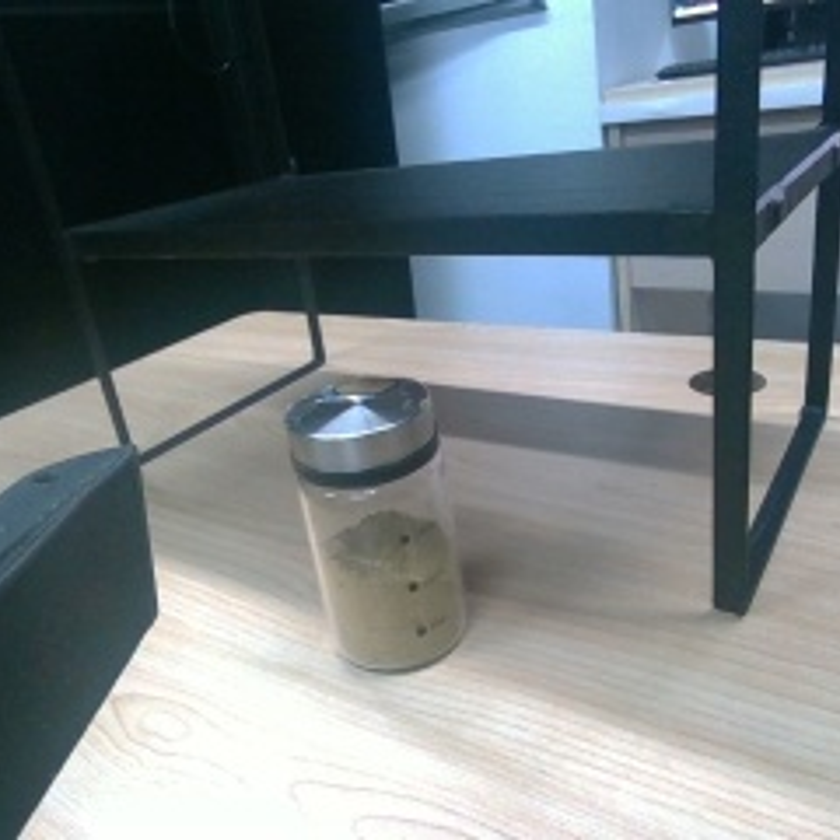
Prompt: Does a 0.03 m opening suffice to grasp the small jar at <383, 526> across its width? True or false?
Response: false

